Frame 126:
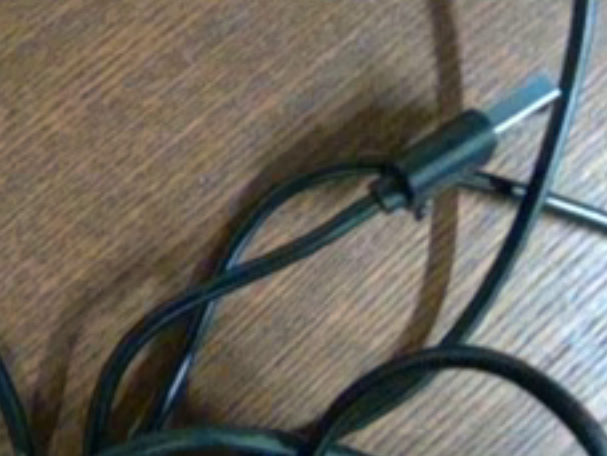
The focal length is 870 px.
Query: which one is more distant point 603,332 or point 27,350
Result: point 603,332
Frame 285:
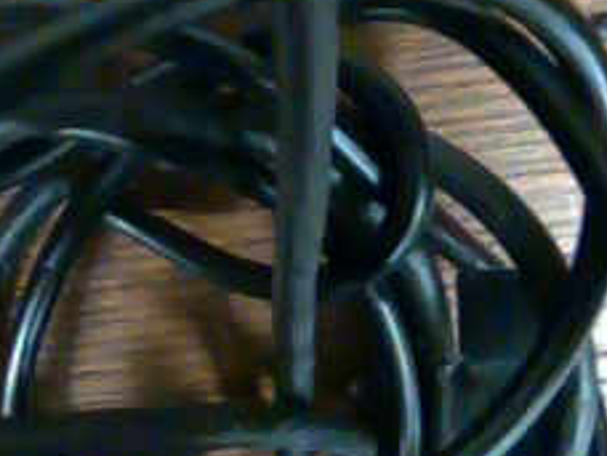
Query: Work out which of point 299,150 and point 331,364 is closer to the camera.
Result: point 299,150
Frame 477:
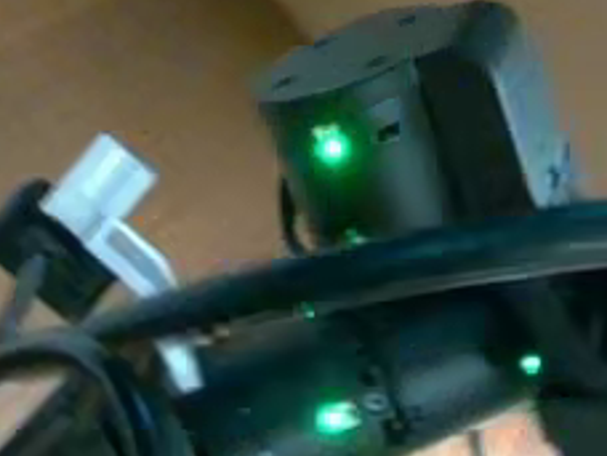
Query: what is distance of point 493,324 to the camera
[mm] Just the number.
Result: 239
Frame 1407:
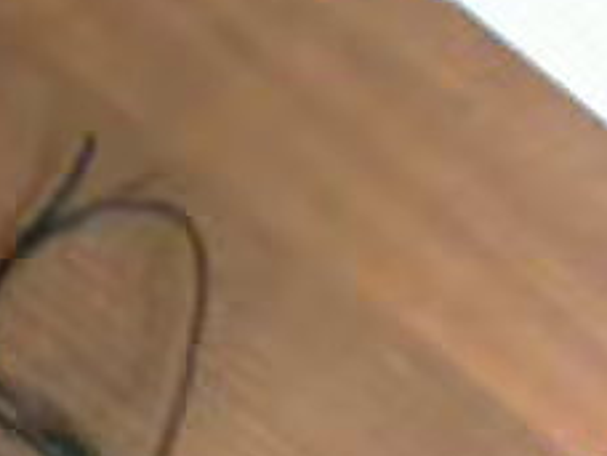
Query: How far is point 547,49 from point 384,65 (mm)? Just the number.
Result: 78
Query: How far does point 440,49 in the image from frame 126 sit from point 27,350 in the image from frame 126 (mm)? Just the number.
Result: 93
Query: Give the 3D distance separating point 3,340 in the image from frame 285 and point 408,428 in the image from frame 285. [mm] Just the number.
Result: 43
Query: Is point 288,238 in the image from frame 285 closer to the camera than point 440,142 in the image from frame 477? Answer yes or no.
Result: yes
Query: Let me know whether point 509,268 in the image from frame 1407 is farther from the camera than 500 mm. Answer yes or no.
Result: no
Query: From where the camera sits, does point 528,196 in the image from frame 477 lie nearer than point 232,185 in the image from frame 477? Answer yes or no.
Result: yes
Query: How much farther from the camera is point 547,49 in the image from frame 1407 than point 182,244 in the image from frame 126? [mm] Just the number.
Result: 272
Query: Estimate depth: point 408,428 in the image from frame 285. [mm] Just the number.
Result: 89
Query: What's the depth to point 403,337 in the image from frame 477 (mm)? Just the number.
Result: 243
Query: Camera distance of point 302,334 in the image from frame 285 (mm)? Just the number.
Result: 80
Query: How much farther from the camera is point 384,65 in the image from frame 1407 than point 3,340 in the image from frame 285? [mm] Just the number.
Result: 324
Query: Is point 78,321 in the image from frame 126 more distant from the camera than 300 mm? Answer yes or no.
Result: no
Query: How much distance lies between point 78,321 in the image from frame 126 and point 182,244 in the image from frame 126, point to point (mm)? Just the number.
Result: 23
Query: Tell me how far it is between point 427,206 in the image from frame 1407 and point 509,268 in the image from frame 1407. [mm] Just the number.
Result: 48
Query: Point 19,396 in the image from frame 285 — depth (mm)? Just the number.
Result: 90
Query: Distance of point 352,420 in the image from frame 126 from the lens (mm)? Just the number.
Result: 157
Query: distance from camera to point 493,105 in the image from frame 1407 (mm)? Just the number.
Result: 428
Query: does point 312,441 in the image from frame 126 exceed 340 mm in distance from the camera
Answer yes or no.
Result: no
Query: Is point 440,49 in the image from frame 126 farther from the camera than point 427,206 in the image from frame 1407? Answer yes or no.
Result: no
